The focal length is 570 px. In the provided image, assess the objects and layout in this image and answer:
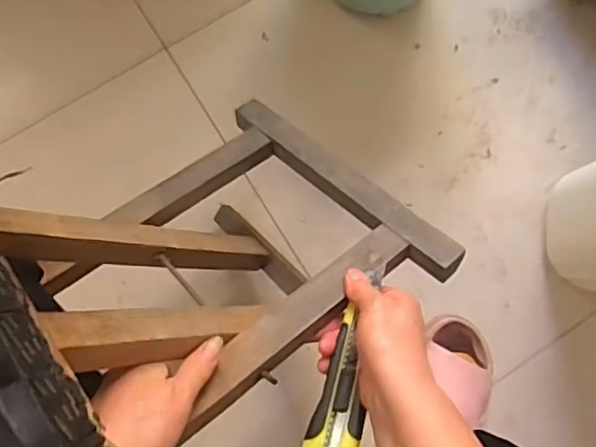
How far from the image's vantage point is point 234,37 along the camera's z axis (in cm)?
77.1

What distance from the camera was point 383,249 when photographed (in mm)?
515

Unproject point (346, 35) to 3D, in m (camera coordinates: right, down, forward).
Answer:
(0.066, -0.262, 0.780)

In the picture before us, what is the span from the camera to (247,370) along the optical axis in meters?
0.446

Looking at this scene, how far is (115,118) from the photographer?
30.00 inches

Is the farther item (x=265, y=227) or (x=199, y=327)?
(x=265, y=227)

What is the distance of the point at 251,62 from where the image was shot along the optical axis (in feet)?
2.514

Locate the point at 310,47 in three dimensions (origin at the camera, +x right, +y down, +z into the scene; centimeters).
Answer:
(1.7, -24.3, 77.2)

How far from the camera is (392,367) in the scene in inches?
15.90

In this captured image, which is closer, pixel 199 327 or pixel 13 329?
pixel 13 329

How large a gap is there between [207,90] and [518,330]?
0.513m

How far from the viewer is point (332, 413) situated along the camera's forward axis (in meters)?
0.448

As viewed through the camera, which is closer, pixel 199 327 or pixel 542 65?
pixel 199 327

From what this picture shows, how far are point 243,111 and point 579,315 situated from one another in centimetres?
50.9

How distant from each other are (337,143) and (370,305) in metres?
0.377

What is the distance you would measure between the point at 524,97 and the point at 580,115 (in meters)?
0.077

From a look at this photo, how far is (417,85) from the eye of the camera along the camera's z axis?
2.578 feet

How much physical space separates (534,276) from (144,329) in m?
0.563

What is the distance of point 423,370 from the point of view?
1.330ft

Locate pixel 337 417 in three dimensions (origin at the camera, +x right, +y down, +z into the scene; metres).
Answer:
(0.028, 0.144, 0.448)

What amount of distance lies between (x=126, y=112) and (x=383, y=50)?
366 millimetres

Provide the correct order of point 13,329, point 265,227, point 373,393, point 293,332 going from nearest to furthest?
point 13,329 < point 373,393 < point 293,332 < point 265,227

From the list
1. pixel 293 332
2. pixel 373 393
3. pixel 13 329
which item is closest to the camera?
pixel 13 329
